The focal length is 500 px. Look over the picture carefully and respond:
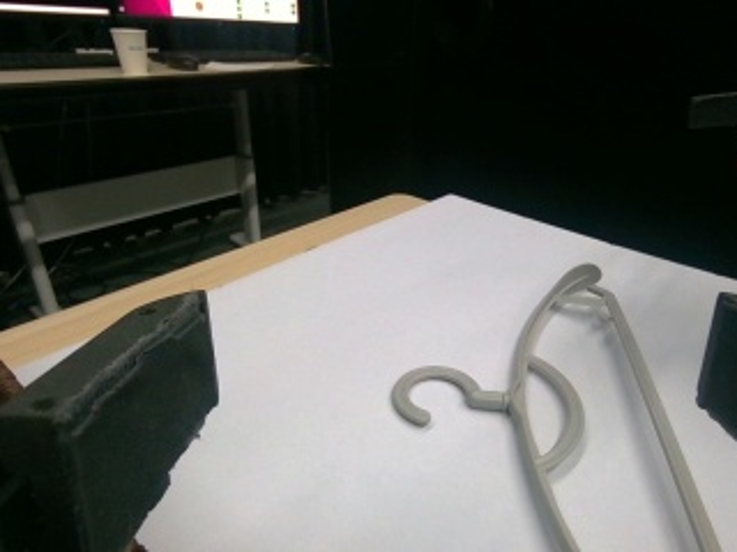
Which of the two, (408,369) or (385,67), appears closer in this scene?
(408,369)

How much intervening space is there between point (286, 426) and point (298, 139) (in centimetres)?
247.2

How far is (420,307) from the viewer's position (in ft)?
1.574

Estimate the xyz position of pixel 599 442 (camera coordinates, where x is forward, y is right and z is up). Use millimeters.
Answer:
(332, 160, -116)

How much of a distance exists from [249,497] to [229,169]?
6.160 feet

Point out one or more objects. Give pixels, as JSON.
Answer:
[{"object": "hanger", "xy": [551, 389]}]

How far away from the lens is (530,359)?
15.90 inches

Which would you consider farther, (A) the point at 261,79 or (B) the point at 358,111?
(B) the point at 358,111

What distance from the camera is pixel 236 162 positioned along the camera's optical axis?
6.629 feet

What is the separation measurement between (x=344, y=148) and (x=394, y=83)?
1.153ft

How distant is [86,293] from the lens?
1.891 m

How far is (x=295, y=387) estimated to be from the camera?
1.249 feet

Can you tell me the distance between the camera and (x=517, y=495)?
297mm

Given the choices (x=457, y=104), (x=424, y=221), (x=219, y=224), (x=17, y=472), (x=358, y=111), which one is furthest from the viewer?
(x=219, y=224)

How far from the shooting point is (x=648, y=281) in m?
0.528

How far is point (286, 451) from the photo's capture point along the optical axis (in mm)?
328

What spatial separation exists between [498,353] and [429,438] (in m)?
0.117

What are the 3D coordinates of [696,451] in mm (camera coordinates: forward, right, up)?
(324, 226, -122)
